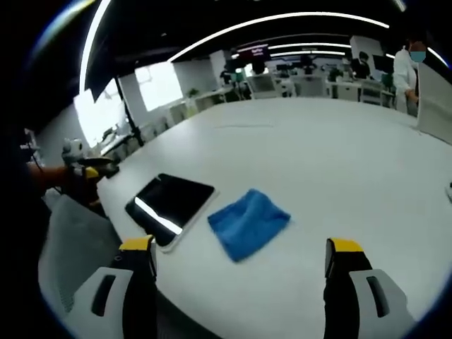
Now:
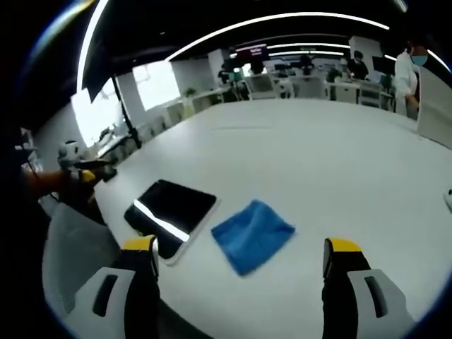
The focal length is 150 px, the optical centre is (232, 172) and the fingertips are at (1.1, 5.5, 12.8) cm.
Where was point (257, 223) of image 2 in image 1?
[253, 211]
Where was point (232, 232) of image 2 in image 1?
[227, 220]
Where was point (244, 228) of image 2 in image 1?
[240, 216]
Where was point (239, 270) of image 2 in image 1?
[234, 256]
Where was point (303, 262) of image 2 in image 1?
[300, 252]
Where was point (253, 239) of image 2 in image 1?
[249, 226]
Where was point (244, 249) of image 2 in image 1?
[239, 236]
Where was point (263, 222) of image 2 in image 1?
[259, 211]
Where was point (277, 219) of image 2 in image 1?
[273, 207]
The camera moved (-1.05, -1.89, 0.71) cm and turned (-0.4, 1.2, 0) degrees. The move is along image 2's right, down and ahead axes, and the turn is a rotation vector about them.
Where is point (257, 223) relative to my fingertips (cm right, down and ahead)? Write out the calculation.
Same point in image 1: (253, 211)
Lens distortion: too large to triangulate
Depth by eye: about 20.5 cm
Right of the camera: about 3.6 cm
Down from the camera: about 7.4 cm
Offset = (right, down, depth) - fingertips = (3.6, 7.4, 20.5) - (1.1, 5.5, 12.8) = (2.5, 1.9, 7.7) cm
Between the fingers? no
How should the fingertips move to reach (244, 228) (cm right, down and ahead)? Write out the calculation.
Same point in image 1: (240, 216)
Lens distortion: too large to triangulate
Depth by eye: about 21.1 cm
Right of the camera: about 1.9 cm
Down from the camera: about 8.4 cm
Offset = (right, down, depth) - fingertips = (1.9, 8.4, 21.1) - (1.1, 5.5, 12.8) = (0.8, 2.9, 8.3) cm
Between the fingers? no
